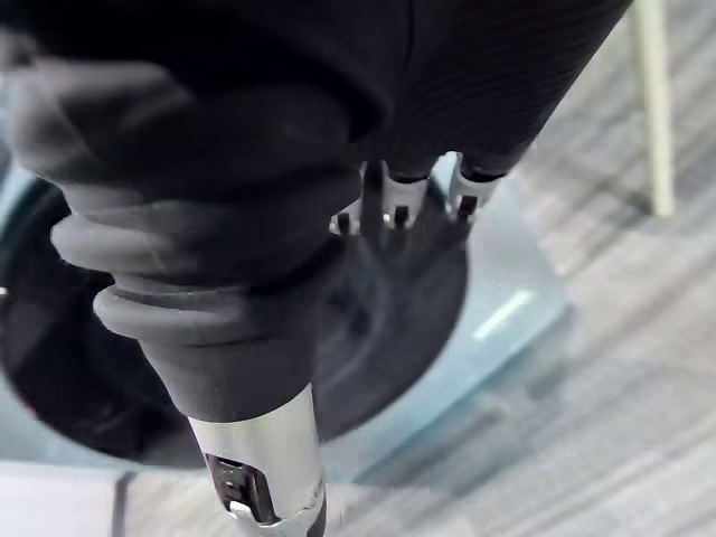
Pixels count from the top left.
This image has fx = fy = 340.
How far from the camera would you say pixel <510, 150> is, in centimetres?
8.8
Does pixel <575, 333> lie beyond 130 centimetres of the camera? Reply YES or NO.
NO
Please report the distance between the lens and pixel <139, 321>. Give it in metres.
0.060
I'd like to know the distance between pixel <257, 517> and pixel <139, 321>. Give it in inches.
2.2
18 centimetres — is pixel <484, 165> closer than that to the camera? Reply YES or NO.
YES
